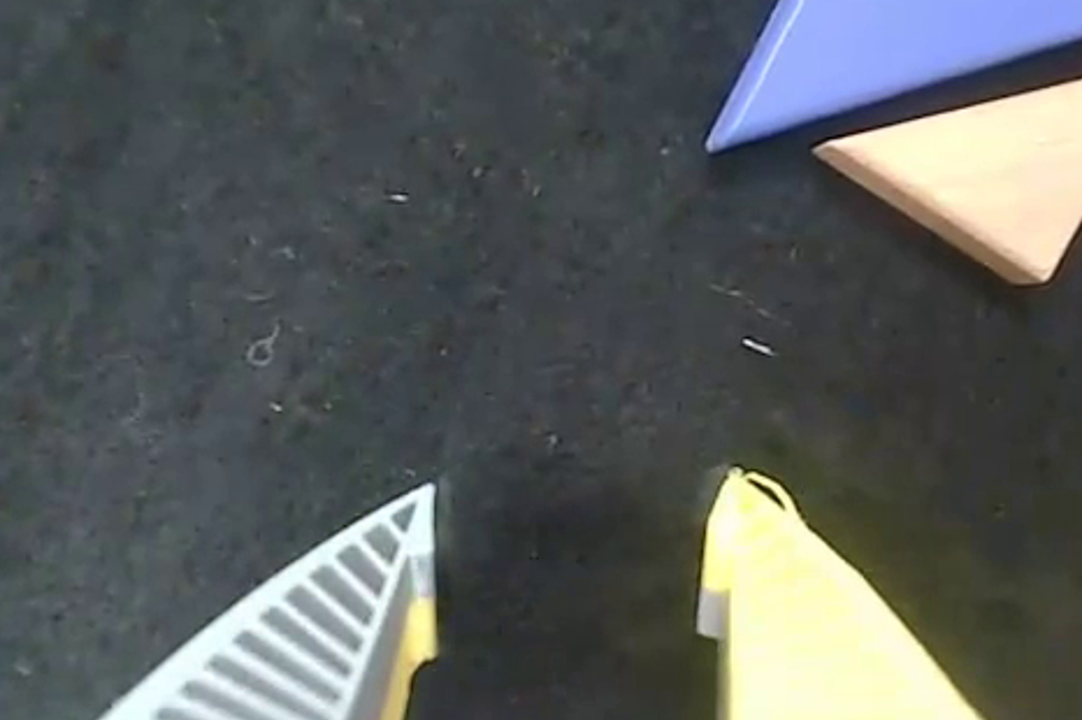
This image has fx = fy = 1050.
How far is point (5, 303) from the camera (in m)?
0.14
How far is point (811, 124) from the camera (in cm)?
14.2
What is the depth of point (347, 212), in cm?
13.8
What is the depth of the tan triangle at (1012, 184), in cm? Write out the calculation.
Physical size: about 2.5 cm
Opposite edges: (992, 100), (1037, 285)
Apparent size = sqrt((1037 - 992)^2 + (285 - 100)^2) = 190 px
Distance = focal length * physical size / apparent size = 1050 * 2.5 / 190 = 13.8 cm
